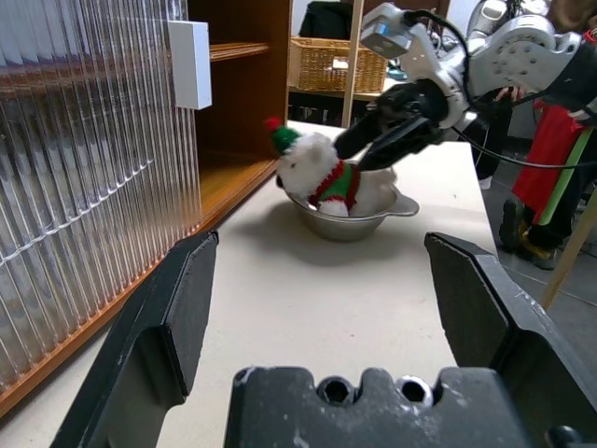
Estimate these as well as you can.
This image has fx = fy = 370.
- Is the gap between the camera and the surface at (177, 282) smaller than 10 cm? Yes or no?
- Yes
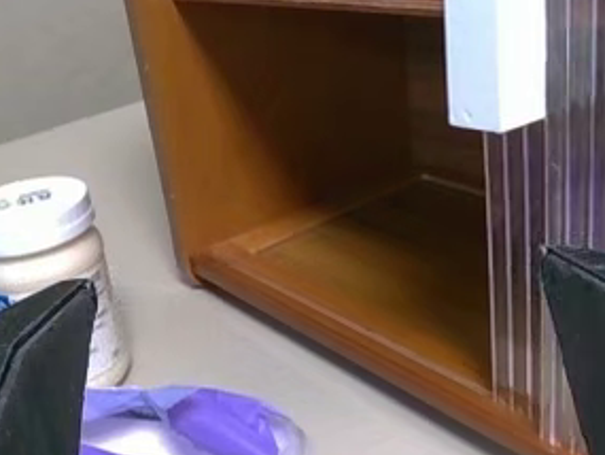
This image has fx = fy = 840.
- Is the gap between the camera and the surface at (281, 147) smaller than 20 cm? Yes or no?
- No
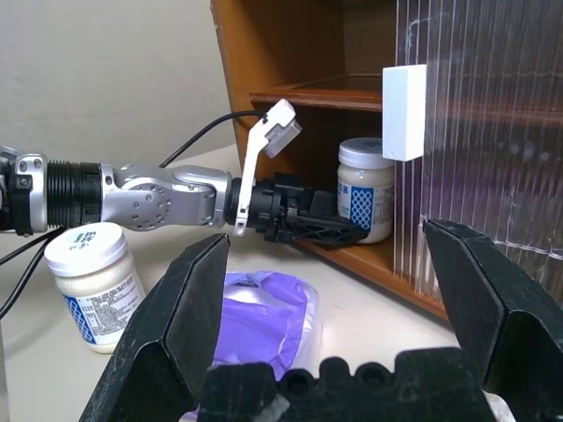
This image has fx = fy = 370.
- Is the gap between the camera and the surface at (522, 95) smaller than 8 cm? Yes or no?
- No
